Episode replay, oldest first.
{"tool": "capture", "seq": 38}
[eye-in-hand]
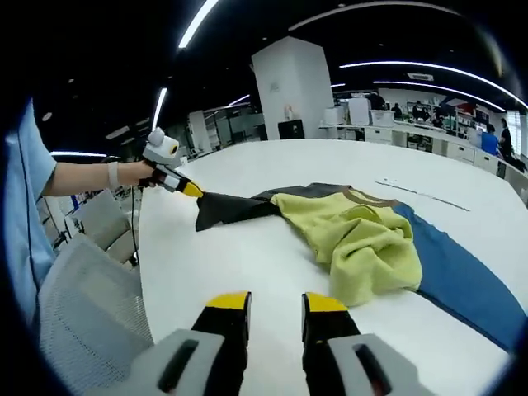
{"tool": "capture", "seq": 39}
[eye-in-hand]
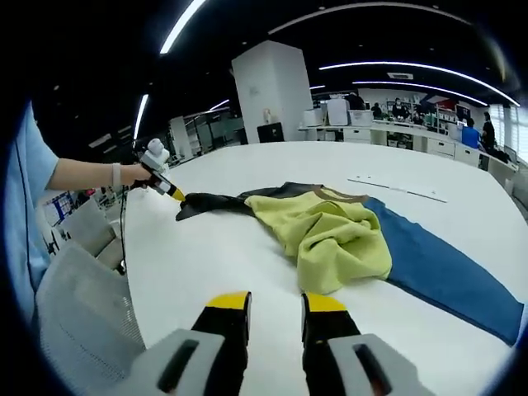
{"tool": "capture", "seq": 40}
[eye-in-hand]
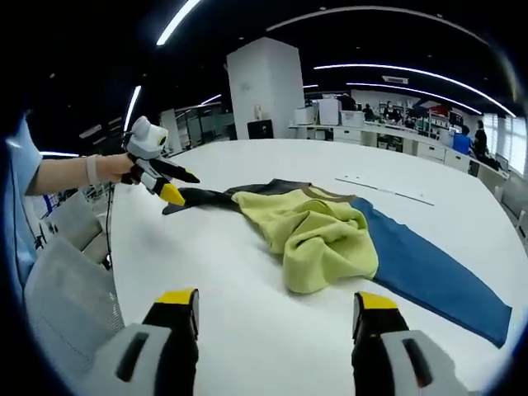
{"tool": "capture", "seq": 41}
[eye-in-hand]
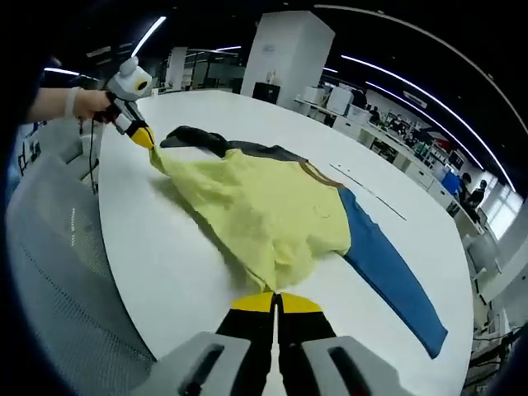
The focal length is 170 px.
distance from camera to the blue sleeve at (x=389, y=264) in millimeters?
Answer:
Close to 258 mm.
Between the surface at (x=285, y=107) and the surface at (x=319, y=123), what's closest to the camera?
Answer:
The surface at (x=319, y=123) sits closer.
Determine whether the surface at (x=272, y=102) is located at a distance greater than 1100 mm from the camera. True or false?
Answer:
True.
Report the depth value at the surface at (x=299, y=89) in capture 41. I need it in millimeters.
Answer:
The depth is 2433 mm.
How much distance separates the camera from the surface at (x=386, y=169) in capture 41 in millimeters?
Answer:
Approximately 663 mm.
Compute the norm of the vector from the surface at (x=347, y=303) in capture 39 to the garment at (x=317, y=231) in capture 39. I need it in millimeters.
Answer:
~96 mm
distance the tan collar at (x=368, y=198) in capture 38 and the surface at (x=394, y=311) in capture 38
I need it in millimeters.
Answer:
Straight line: 260 mm.
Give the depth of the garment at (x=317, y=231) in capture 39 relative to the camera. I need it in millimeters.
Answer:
Maybe 211 mm.
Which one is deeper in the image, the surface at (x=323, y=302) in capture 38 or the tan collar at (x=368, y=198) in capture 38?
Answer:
Farther: the tan collar at (x=368, y=198) in capture 38
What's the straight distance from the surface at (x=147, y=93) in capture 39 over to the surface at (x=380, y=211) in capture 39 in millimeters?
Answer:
roughly 4769 mm
